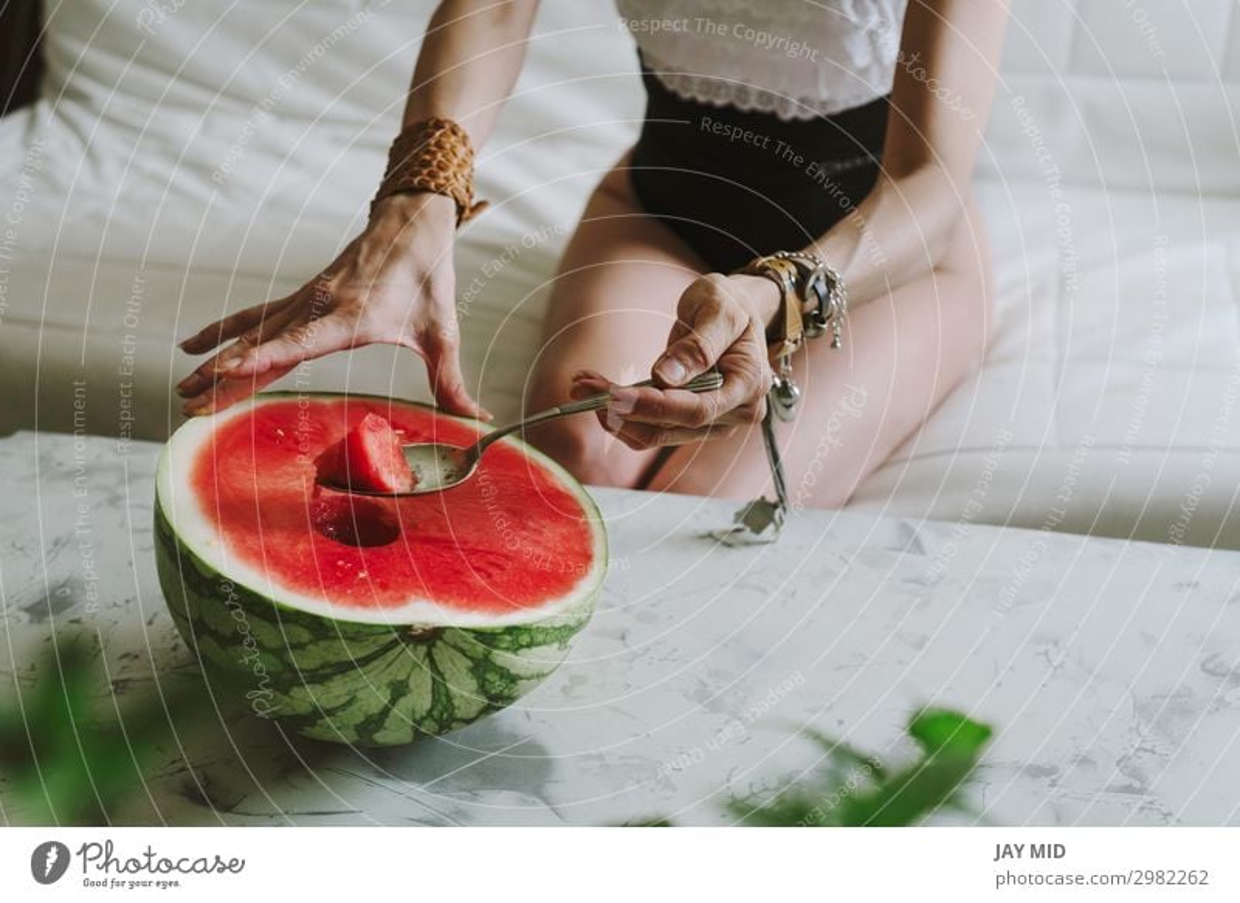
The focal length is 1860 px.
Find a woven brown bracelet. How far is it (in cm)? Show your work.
Pixel: (433, 166)
Opposite edges: (392, 146), (485, 202)
Size in pixels = sqrt((485 - 392)^2 + (202 - 146)^2) = 109 px
Real size: about 6.4 cm
Depth = focal length * real size / size in pixels = 1860 * 6.4 / 109 = 109.2 cm
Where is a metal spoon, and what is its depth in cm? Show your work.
Pixel: (464, 460)
Opposite edges: (324, 485), (715, 370)
Size in pixels = sqrt((715 - 324)^2 + (485 - 370)^2) = 408 px
Real size: about 21.1 cm
Depth = focal length * real size / size in pixels = 1860 * 21.1 / 408 = 96.2 cm
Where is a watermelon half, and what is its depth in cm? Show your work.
Pixel: (369, 570)
Opposite edges: (155, 530), (589, 614)
Size in pixels = sqrt((589 - 155)^2 + (614 - 530)^2) = 442 px
Real size: about 20.9 cm
Depth = focal length * real size / size in pixels = 1860 * 20.9 / 442 = 88.0 cm
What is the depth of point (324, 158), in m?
1.21
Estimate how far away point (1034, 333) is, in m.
1.38
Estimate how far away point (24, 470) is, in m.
1.06
